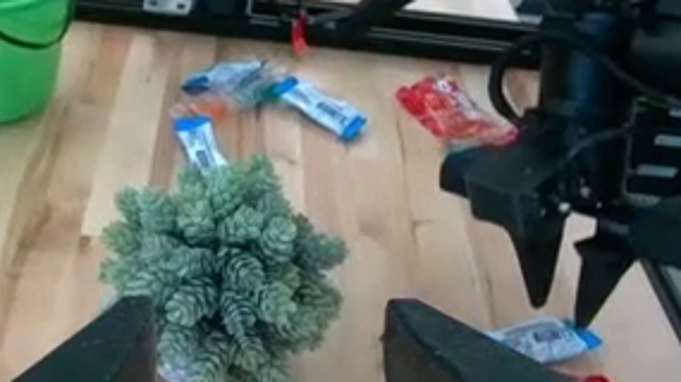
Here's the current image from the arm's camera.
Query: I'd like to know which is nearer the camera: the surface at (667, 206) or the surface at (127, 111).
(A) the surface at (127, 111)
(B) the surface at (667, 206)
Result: (B)
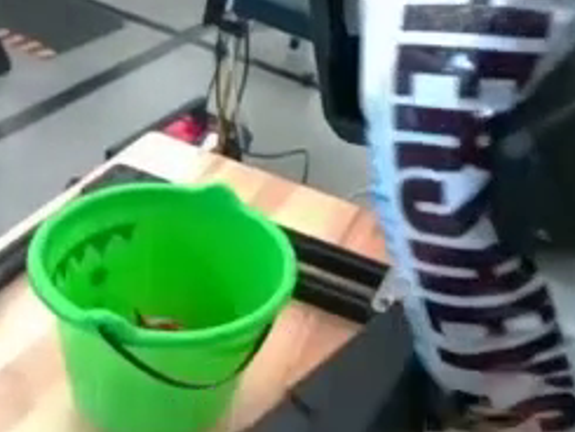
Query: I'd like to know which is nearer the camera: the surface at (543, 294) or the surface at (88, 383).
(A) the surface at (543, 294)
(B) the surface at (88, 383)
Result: (A)
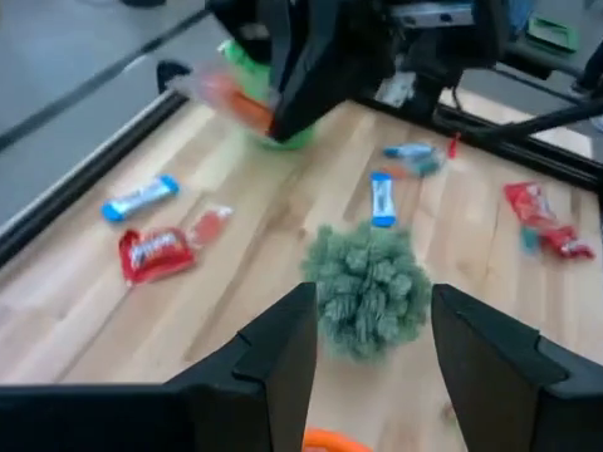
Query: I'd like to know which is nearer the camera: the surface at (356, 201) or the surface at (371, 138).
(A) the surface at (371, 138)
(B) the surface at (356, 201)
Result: (B)
